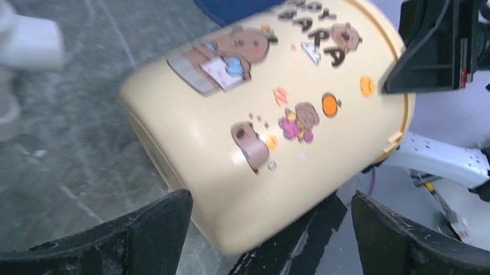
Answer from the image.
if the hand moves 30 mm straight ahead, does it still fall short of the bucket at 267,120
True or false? True
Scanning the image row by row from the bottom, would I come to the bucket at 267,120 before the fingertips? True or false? False
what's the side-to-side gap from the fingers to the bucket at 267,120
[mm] Left by 6 mm
